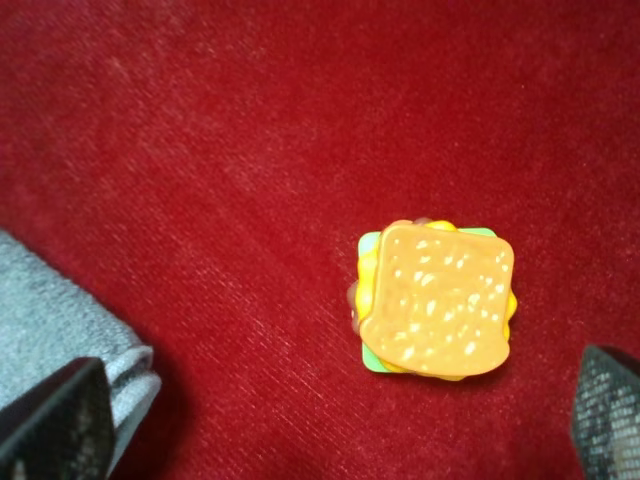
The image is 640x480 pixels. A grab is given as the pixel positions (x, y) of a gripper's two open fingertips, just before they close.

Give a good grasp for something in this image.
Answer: [[400, 391], [454, 198]]

